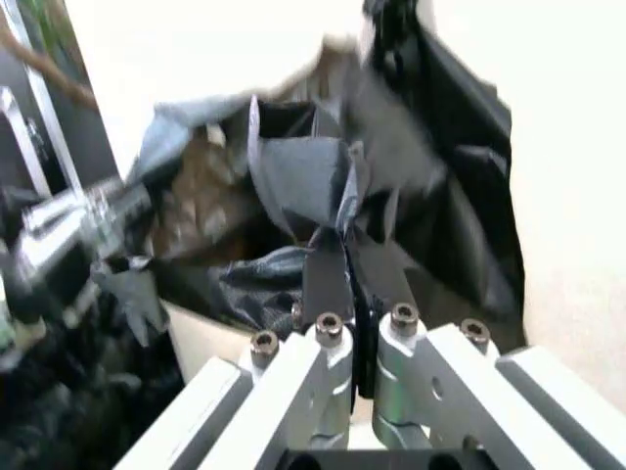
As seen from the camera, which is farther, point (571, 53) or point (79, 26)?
point (79, 26)

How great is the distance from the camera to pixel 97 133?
128.4 cm

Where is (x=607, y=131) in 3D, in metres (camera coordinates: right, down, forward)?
(0.356, -0.093, 0.374)

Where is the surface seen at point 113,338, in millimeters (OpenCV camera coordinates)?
(-411, 161, 667)

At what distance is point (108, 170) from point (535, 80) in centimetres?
144.7

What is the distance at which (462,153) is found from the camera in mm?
376

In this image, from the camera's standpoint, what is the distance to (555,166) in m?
0.402

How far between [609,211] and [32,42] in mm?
1444

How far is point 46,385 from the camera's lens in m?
0.591

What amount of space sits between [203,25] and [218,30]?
2.9cm

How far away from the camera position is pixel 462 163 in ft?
1.237

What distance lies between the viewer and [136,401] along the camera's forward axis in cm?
67.0

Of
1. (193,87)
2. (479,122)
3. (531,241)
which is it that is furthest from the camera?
(193,87)

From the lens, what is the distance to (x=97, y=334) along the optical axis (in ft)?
2.135

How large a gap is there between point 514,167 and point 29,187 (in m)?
1.187

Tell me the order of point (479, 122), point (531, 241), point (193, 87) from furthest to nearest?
point (193, 87) > point (531, 241) > point (479, 122)

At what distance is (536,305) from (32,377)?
2.817ft

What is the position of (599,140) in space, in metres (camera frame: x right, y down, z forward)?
(0.351, -0.087, 0.379)

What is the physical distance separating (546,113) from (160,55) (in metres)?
0.602

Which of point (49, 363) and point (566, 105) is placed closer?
point (566, 105)

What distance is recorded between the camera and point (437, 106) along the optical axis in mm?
385

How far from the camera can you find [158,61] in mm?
573
